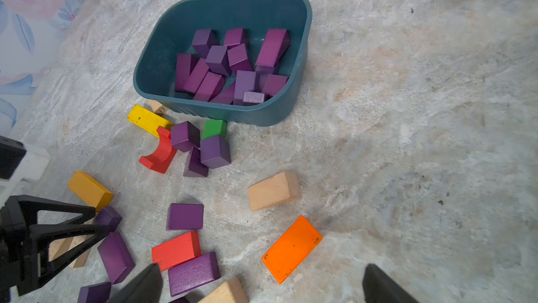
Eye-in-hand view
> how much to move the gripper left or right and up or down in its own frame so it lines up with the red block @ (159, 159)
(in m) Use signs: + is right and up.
(-0.17, -0.06)
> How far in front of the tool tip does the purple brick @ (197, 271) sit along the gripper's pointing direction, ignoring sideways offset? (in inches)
4
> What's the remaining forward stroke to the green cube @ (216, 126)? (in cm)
23
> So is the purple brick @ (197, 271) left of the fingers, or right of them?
left
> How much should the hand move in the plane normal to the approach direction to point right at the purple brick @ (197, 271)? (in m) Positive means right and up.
(-0.09, -0.14)
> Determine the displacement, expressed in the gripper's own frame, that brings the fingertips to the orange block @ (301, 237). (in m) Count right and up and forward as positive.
(0.04, -0.08, 0.10)
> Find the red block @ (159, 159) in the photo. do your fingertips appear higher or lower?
lower
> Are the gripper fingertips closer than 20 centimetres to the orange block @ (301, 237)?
yes
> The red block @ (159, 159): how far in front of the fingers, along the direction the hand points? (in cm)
22
